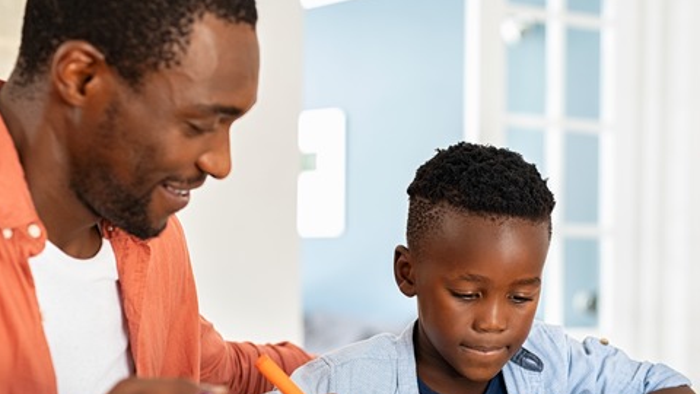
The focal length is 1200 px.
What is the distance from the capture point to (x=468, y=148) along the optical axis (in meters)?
1.65

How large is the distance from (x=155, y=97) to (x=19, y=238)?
0.65ft

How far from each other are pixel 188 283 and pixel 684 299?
2562 millimetres

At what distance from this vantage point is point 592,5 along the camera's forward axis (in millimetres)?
3784

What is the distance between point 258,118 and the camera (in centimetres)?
284

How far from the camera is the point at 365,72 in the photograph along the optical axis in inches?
260

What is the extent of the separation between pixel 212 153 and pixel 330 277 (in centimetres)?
562

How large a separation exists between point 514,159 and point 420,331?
0.87 ft

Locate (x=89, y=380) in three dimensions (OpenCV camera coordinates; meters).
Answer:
(-0.27, 0.19, 1.25)

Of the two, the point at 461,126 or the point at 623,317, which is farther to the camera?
the point at 461,126

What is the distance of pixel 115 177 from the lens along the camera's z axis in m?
1.13

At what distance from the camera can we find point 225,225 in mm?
2793

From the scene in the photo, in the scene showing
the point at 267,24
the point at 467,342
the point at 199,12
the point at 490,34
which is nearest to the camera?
the point at 199,12

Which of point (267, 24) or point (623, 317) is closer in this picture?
point (267, 24)

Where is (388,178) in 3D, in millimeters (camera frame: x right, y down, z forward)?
(206, -97, 6382)

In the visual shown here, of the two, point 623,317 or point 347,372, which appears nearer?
point 347,372

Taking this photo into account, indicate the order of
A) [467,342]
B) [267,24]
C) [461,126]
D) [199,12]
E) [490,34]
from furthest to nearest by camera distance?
[461,126] > [490,34] > [267,24] > [467,342] > [199,12]

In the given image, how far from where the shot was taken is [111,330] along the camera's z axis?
1293mm

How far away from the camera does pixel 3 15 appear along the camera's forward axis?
2.53 metres

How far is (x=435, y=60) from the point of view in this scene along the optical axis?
6283 mm

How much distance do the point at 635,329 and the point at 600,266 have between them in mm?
228

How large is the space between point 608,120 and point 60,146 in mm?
2793

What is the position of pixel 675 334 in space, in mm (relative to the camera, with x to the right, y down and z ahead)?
(1027, 434, 3722)
